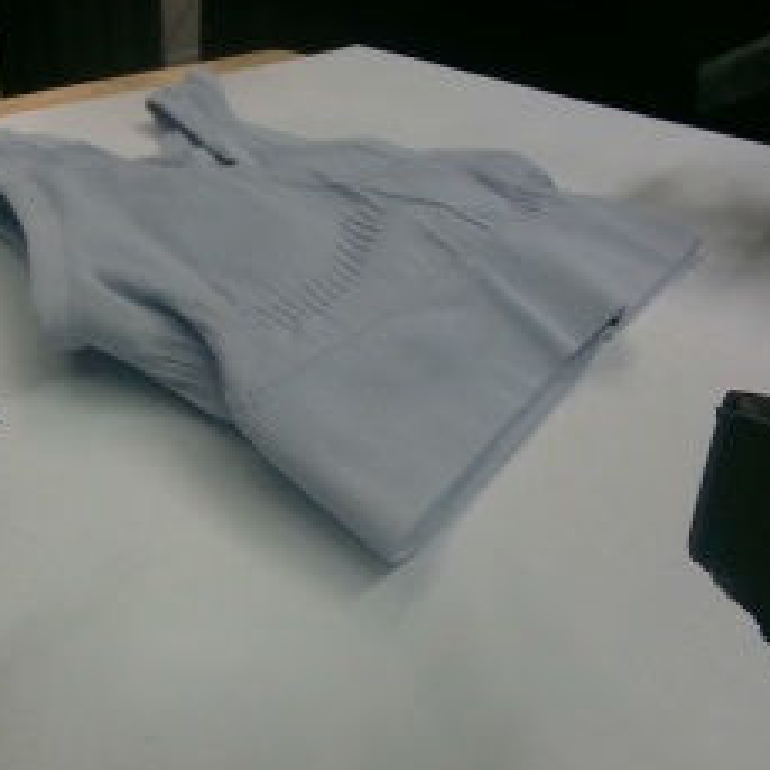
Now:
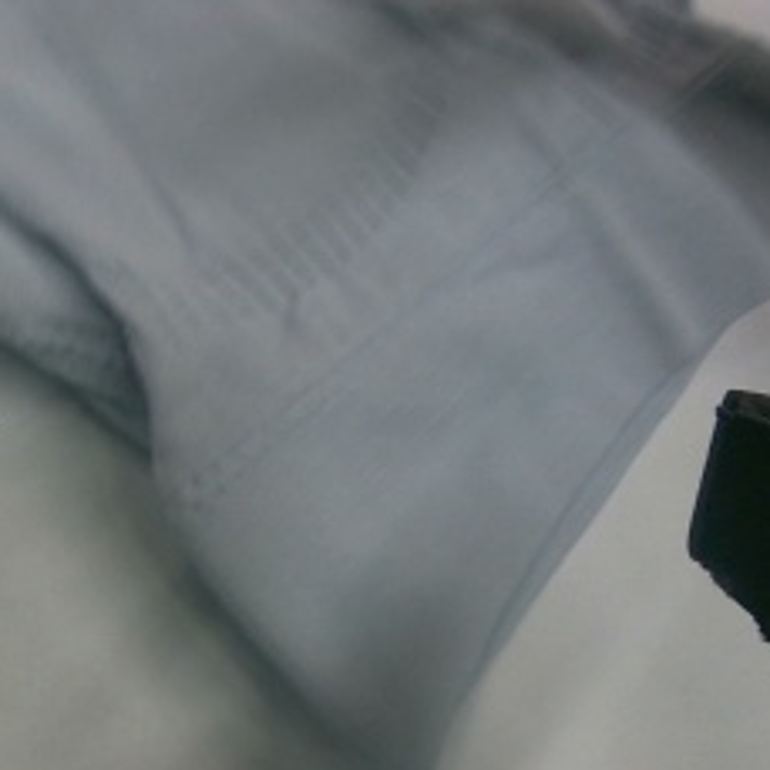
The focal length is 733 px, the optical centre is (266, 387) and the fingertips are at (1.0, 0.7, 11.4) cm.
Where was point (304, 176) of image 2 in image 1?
[295, 269]
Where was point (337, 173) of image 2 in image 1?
[315, 266]
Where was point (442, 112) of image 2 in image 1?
[376, 233]
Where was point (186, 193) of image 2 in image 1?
[226, 281]
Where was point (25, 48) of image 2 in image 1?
[126, 223]
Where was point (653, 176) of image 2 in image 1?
[519, 256]
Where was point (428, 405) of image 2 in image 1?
[388, 373]
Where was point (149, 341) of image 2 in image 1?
[216, 332]
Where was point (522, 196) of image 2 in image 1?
[435, 271]
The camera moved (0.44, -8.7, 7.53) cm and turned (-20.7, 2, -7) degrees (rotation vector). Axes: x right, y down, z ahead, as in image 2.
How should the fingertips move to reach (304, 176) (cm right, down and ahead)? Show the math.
In image 1: (295, 269)
Lens distortion: small
With the camera's turn undone = (295, 269) rotated by (20.7, -2, 7) degrees = (305, -29)
Parallax in y = -29 − 176 = -205 px
Pixels from centre = -29 − 387 = -416 px
Depth = (focal length × move down − pixels from centre × move ahead) ÷ parallax = (733 × (-8.7) − (-416) × 7.53) ÷ (-205) = (-6377.1 − (-3132.48)) ÷ (-205) = -3244.62 ÷ (-205) = 15.8 cm
Right of the camera = (x − centre x) × depth ÷ focal length = (304 − 266) × 15.8 ÷ 733 = 0.8 cm
Down from the camera = (y − centre y) × depth ÷ focal length = (176 − 387) × 15.8 ÷ 733 = -4.5 cm
Offset = (right, down, depth) − fingertips = (0.8, -4.5, 15.8) − (1.0, 0.7, 11.4) = (-0.2, -5.2, 4.4) cm
If I closed now, would that point be between the fingertips? no
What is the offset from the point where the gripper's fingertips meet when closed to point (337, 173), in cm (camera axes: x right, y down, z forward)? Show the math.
In image 1: (315, 266)
Lens distortion: small
With the camera's turn undone = (315, 266) rotated by (20.7, -2, 7) degrees = (328, -29)
Parallax in y = -29 − 173 = -202 px
Pixels from centre = -29 − 387 = -416 px
Depth = (focal length × move down − pixels from centre × move ahead) ÷ parallax = (733 × (-8.7) − (-416) × 7.53) ÷ (-202) = (-6377.1 − (-3132.48)) ÷ (-202) = -3244.62 ÷ (-202) = 16.1 cm
Right of the camera = (x − centre x) × depth ÷ focal length = (337 − 266) × 16.1 ÷ 733 = 1.6 cm
Down from the camera = (y − centre y) × depth ÷ focal length = (173 − 387) × 16.1 ÷ 733 = -4.7 cm
Offset = (right, down, depth) − fingertips = (1.6, -4.7, 16.1) − (1.0, 0.7, 11.4) = (0.6, -5.4, 4.7) cm
If I closed now, would that point be between the fingertips? no
